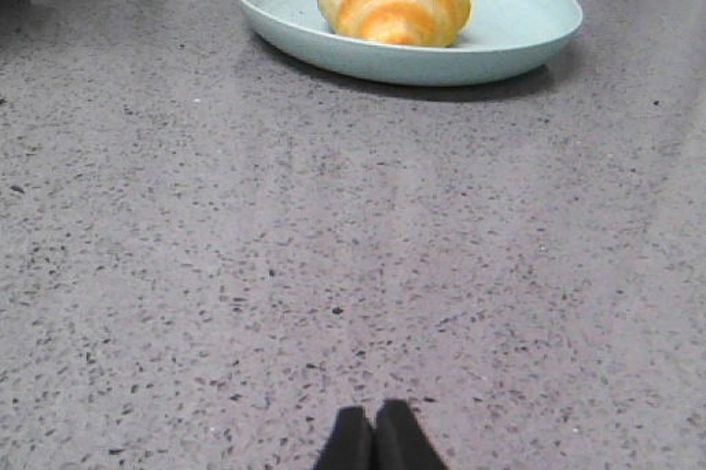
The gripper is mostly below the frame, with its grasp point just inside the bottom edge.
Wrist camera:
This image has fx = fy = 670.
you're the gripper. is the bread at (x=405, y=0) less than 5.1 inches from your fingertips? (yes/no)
No.
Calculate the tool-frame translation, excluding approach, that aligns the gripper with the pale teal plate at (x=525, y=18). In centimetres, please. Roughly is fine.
Right by 10 centimetres / up by 7 centimetres.
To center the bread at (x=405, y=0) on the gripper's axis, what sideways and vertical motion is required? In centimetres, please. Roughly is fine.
Right by 2 centimetres / up by 8 centimetres.
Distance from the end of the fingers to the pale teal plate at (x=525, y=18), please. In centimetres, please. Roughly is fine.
About 38 centimetres.
